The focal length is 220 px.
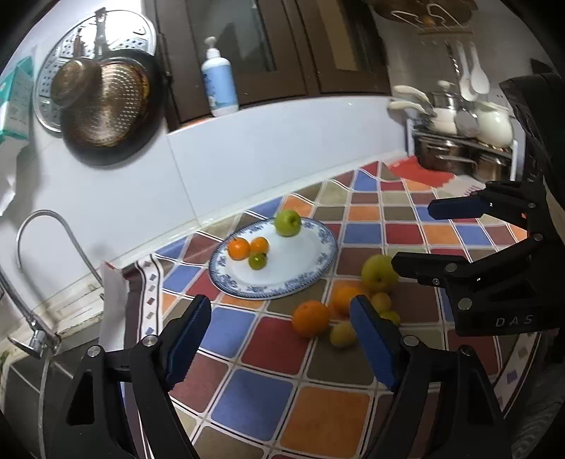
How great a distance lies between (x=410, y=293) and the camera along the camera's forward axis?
23.6 centimetres

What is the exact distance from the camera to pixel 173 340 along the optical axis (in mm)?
72

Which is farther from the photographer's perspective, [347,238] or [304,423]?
[347,238]

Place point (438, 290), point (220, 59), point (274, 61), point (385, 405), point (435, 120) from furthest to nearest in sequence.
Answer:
point (435, 120)
point (274, 61)
point (220, 59)
point (438, 290)
point (385, 405)

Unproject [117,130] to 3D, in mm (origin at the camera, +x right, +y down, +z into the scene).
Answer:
(-271, -183, 251)

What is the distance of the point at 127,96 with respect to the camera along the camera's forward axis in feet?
0.759

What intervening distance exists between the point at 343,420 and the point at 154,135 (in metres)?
0.492

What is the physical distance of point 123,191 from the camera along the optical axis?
33.2cm

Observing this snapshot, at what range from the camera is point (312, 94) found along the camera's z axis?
19.26 inches

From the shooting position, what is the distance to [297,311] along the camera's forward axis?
0.223 meters

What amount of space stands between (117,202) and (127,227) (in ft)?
0.190

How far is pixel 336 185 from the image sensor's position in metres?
0.508

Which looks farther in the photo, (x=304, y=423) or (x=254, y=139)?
(x=254, y=139)

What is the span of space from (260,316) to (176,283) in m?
0.191

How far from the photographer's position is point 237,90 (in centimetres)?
41.1

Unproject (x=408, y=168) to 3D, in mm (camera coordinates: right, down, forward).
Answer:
(414, -231, 586)

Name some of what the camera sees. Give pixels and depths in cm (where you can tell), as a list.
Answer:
- green apple (288, 222): 38.3 cm
- large yellow-green fruit (379, 272): 23.1 cm
- rack (463, 155)
- blue-rimmed white plate (282, 263): 34.3 cm
- green mandarin (256, 260): 33.3 cm

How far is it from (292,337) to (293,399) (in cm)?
7.6
